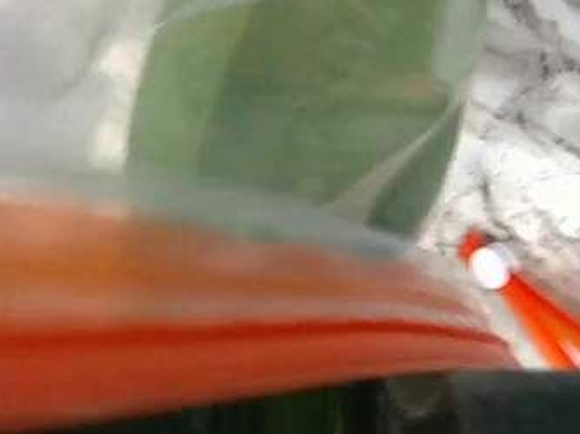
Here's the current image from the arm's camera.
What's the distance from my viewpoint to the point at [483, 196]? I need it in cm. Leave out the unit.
25.3
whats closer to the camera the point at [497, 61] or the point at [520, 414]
point at [520, 414]
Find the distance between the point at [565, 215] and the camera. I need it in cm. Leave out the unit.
24.1
